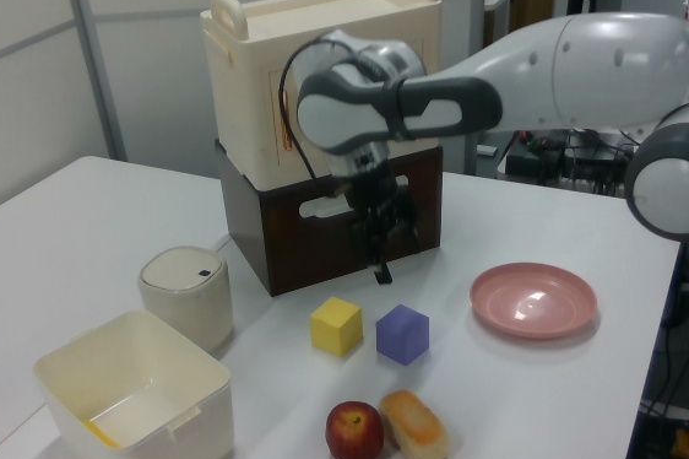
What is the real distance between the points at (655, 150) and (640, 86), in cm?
6.9
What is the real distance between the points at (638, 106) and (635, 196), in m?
0.088
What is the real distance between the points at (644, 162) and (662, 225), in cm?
5.6
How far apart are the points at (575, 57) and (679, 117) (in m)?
0.106
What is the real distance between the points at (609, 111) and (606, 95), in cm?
1.8
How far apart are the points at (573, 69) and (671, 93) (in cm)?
8.6
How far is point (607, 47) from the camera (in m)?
0.671
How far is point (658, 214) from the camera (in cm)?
63.1
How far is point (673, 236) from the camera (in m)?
0.642
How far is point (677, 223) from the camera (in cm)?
62.6
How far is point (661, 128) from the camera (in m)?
0.656
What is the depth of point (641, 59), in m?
0.653
